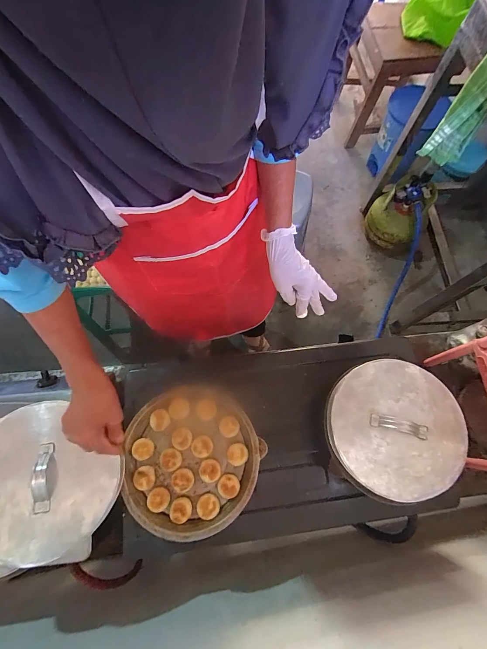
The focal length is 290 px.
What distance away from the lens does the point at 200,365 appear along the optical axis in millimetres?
1236

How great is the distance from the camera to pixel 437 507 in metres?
0.613

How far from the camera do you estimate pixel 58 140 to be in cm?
18.0

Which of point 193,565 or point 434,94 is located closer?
point 193,565

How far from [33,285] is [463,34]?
126.8 centimetres

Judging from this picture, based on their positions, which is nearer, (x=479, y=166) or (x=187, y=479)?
(x=187, y=479)

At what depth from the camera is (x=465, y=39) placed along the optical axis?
2.676 ft

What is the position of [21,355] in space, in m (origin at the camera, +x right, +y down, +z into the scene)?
(-0.976, 0.137, 1.271)

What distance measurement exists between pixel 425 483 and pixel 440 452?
64 mm

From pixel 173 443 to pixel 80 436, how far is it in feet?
0.698

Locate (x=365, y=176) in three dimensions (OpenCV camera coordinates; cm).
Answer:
(63.2, -76.3, 149.6)

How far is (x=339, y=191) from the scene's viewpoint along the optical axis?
4.812 ft

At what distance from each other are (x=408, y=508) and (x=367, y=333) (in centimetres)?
72.5

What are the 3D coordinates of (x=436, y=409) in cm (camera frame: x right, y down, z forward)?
(37.5, 16.5, 56.2)

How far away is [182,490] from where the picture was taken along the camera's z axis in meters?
0.545

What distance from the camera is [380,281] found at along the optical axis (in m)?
1.307

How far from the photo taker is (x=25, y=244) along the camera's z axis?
24.4cm

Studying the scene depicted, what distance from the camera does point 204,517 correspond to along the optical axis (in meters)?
0.530

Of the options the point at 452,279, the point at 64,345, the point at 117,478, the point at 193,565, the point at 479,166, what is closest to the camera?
the point at 64,345

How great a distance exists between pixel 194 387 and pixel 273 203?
1.311ft

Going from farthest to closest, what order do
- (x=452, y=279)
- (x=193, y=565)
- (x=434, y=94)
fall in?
(x=452, y=279) > (x=434, y=94) > (x=193, y=565)

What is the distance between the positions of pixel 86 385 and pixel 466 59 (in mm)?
1247
